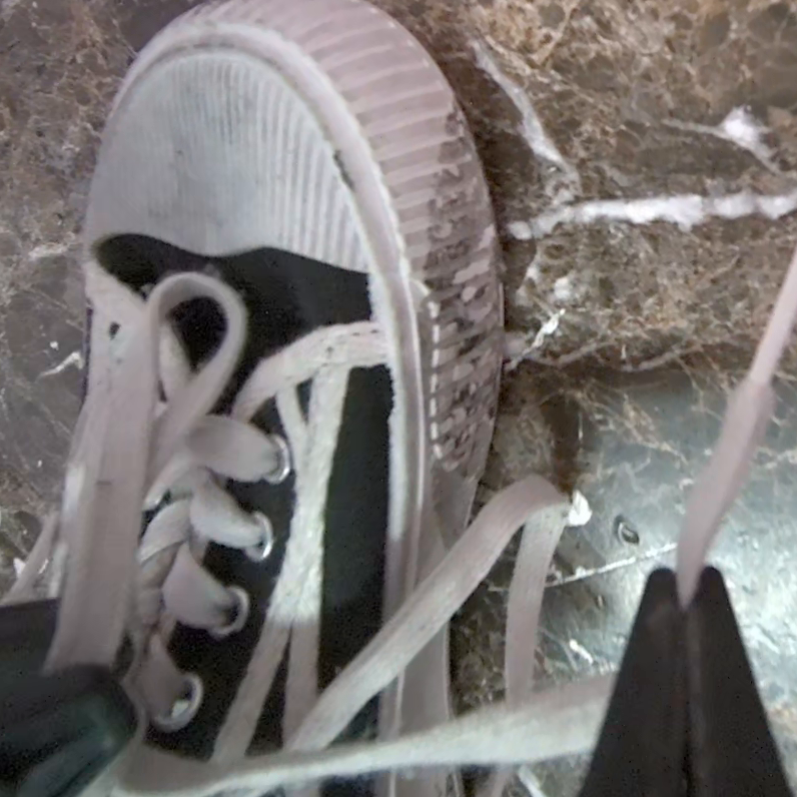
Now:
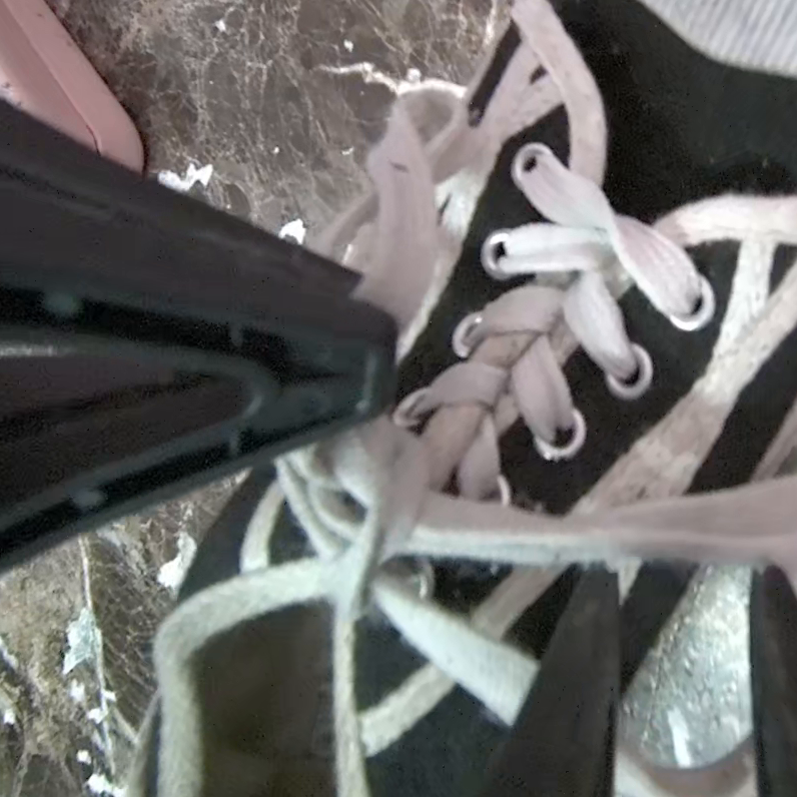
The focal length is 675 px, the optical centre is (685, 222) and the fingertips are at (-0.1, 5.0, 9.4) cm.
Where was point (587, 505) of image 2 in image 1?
[256, 660]
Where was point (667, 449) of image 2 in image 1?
[292, 587]
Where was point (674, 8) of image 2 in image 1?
[173, 231]
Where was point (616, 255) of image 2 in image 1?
[196, 460]
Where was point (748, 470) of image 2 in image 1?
[371, 565]
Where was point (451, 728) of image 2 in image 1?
out of view
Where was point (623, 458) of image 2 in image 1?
[269, 612]
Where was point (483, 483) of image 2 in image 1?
[170, 689]
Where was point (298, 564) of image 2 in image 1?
out of view
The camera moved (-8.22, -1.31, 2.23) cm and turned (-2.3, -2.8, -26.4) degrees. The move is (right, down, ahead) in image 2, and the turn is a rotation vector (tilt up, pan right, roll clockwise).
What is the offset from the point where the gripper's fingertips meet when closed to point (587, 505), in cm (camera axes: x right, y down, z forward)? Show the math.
Same point in image 1: (256, 660)
Lens distortion: small
Without the rotation = (256, 660) rotated by (2.3, 2.8, 26.4) degrees = (173, 395)
Shift in x = 173 - 587 = -414 px
Pixels from centre = 173 - 685 = -512 px
Depth = (focal length · move right - pixels from centre · move ahead) / shift = (675 · (-8.22) - (-512) · 2.23) / (-414) = (-5548.5 - (-1141.76)) / (-414) = -4406.74 / (-414) = 10.6 cm
Right of the camera ≈ -1.6 cm
Down from the camera ≈ 4.2 cm
From the fingertips = (right, down, depth) - fingertips = (-1.6, 4.2, 10.6) - (-0.1, 5.0, 9.4) = (-1.5, -0.8, 1.2) cm
Between the fingers? no
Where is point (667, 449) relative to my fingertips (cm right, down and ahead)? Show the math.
Same point in image 1: (292, 587)
Lens distortion: small
Without the rotation = (292, 587) rotated by (2.3, 2.8, 26.4) degrees = (231, 349)
Shift in x = 231 - 667 = -436 px
Pixels from centre = 231 - 685 = -454 px
Depth = (focal length · move right - pixels from centre · move ahead) / shift = (675 · (-8.22) - (-454) · 2.23) / (-436) = (-5548.5 - (-1012.42)) / (-436) = -4536.08 / (-436) = 10.4 cm
Right of the camera ≈ -0.3 cm
Down from the camera ≈ 3.3 cm
From the fingertips = (right, down, depth) - fingertips = (-0.3, 3.3, 10.4) - (-0.1, 5.0, 9.4) = (-0.2, -1.7, 1.0) cm
Between the fingers? no
